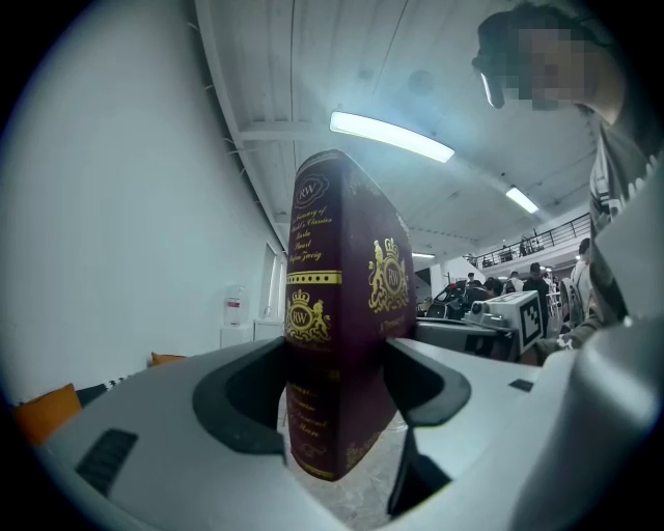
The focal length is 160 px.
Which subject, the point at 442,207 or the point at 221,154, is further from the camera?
the point at 442,207

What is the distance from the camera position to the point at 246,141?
1271mm

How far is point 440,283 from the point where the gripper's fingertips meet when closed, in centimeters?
646.3

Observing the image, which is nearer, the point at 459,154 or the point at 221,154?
the point at 221,154

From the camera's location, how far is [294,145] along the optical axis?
152.0 cm

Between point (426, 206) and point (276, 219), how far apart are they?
2.909m

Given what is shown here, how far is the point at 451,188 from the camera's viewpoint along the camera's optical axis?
198.7 cm

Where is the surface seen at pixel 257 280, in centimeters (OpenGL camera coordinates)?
(-145.2, -30.4, -282.1)

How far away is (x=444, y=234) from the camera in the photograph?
3.579 metres

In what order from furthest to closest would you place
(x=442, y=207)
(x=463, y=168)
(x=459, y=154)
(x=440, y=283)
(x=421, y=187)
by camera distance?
(x=440, y=283)
(x=442, y=207)
(x=421, y=187)
(x=463, y=168)
(x=459, y=154)

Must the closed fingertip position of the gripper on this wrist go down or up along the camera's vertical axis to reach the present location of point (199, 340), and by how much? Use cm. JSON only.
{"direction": "down", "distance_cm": 66.0}

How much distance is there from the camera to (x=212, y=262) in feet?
4.481

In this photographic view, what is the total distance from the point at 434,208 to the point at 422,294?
4658mm

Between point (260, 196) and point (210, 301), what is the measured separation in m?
1.641

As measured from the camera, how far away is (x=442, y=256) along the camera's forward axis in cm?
461.1

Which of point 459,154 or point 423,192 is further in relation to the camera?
point 423,192

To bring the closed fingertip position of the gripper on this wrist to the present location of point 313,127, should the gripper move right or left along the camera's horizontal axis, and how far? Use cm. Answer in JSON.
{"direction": "left", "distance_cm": 20.2}

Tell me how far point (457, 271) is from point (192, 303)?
7.104m

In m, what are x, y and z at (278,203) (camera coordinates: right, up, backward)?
(-0.996, 1.108, -2.645)

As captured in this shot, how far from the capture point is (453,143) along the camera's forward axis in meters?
1.252

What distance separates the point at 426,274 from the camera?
19.112 ft

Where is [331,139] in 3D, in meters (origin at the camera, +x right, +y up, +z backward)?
(-0.020, 1.231, -1.293)

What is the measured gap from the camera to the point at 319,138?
4.190ft

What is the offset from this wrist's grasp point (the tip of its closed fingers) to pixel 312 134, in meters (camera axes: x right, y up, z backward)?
(-0.205, 1.298, -1.119)

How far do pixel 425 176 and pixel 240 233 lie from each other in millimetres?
2738

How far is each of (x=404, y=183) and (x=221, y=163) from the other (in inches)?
92.35

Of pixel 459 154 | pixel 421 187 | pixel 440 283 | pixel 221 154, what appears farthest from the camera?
pixel 440 283
